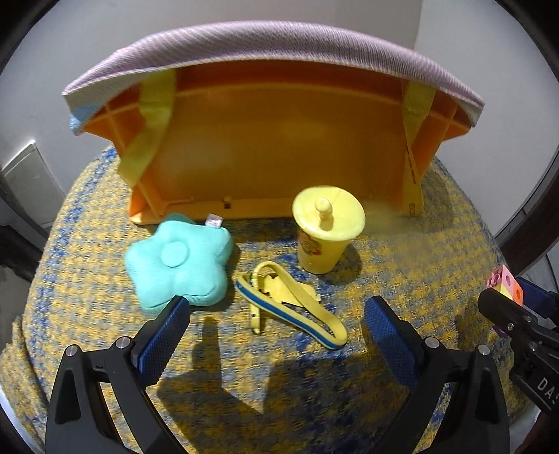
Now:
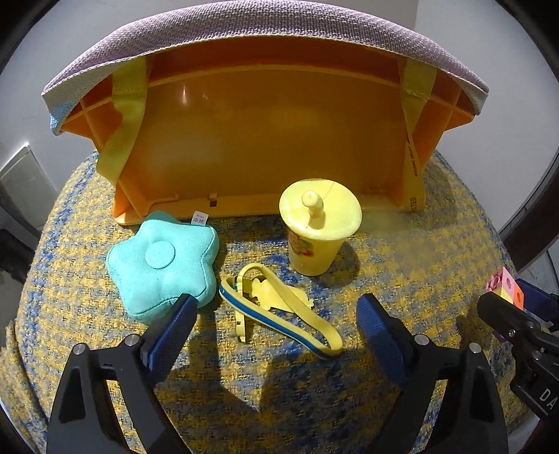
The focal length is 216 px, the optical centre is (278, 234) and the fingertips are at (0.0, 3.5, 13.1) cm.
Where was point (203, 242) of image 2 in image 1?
[216, 243]
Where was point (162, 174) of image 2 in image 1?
[179, 176]
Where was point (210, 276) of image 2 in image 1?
[221, 275]
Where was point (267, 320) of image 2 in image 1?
[281, 312]
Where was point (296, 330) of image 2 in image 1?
[306, 322]
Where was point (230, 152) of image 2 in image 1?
[246, 158]
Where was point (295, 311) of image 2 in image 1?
[304, 305]
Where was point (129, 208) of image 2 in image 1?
[145, 208]
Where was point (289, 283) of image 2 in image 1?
[298, 280]
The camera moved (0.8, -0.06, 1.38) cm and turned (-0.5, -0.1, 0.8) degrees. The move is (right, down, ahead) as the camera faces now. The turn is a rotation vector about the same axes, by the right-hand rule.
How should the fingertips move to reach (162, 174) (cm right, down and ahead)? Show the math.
In image 1: (179, 176)
Lens distortion: too large to triangulate
Depth ≈ 14.3 cm
Right of the camera ≈ -8.9 cm
Down from the camera ≈ -4.7 cm
Offset = (right, down, depth) - fingertips = (-8.9, -4.7, 14.3) - (0.0, 3.5, 13.1) = (-8.9, -8.2, 1.2) cm
Is that point where the fingertips would close? no
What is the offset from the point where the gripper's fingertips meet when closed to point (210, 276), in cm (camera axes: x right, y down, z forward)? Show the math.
In image 1: (221, 275)
Lens distortion: too large to triangulate
Depth ≈ 13.0 cm
Right of the camera ≈ -4.3 cm
Down from the camera ≈ 2.6 cm
Offset = (right, down, depth) - fingertips = (-4.3, 2.6, 13.0) - (0.0, 3.5, 13.1) = (-4.3, -0.9, -0.1) cm
Is that point where the fingertips would close? maybe
